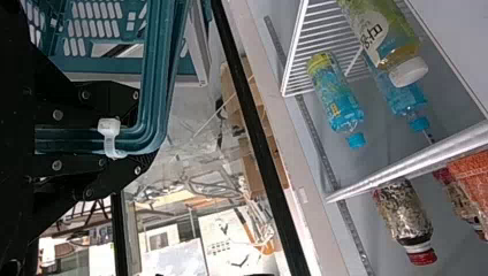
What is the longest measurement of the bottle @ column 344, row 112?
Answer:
20.1 cm
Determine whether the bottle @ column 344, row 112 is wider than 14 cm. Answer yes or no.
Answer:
no
